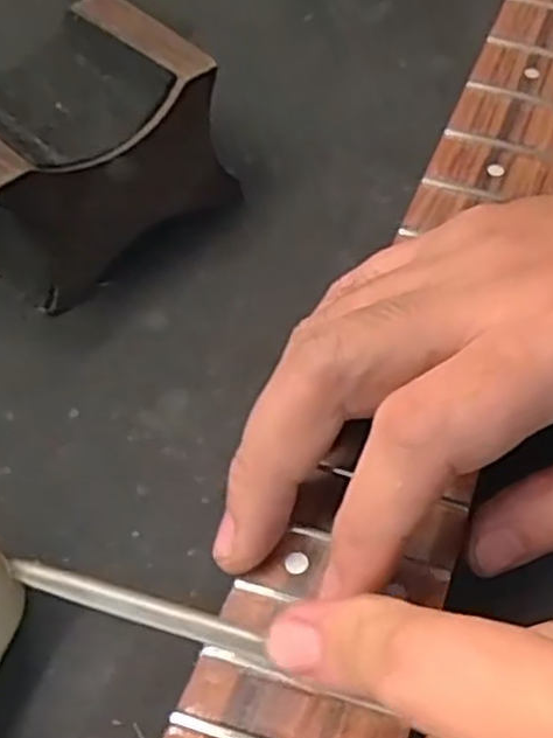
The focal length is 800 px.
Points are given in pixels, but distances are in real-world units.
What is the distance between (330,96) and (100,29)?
0.112 metres

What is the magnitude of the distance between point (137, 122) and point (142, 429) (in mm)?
105

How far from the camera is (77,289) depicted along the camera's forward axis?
1.036 ft

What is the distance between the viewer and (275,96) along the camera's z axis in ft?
1.275

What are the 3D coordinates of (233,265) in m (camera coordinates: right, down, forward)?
(-0.014, -0.038, 0.326)

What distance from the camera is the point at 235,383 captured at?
28.9cm

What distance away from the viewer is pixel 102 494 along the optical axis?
270mm

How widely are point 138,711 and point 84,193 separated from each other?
6.71 inches

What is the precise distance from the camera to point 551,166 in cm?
28.9

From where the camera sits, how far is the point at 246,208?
1.124ft

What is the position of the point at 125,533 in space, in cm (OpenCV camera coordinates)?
(-4.6, 5.3, 26.1)

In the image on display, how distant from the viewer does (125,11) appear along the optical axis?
321mm

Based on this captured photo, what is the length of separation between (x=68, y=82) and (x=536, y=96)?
0.173 meters

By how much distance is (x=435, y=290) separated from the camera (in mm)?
206

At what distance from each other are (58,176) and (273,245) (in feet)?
0.275

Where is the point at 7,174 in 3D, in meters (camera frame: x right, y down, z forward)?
(-0.079, -0.057, 0.273)

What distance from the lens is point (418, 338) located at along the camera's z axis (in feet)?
0.632
